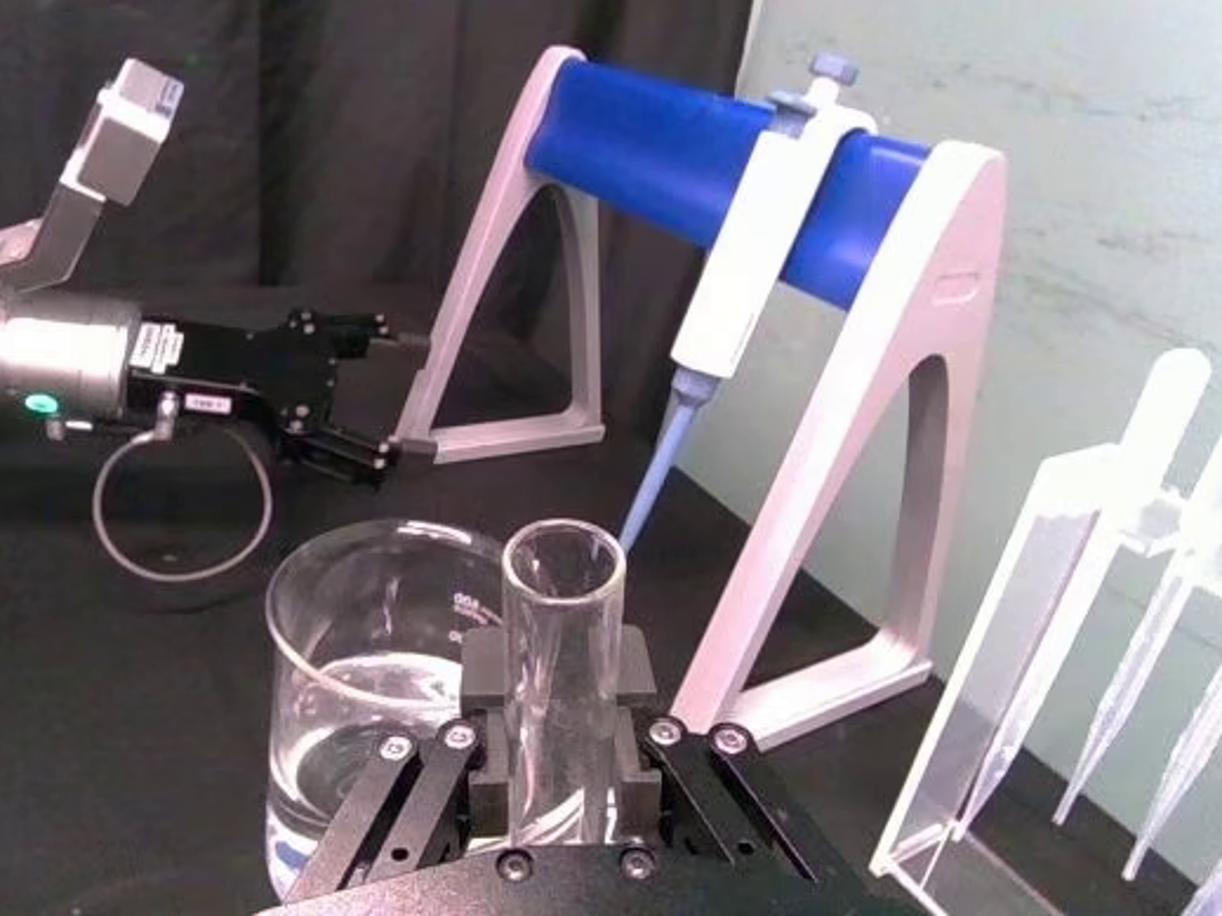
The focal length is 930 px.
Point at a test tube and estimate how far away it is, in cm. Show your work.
Pixel: (566, 563)
Edges: (509, 682), (615, 682)
Size in pixels = 615 − 509 = 106 px
Physical size ≈ 1.5 cm
Depth = focal length × physical size ÷ size in pixels = 930 × 1.5 ÷ 106 = 13.2 cm
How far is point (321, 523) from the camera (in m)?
0.550
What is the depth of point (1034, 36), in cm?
71.6
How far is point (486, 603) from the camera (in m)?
0.345
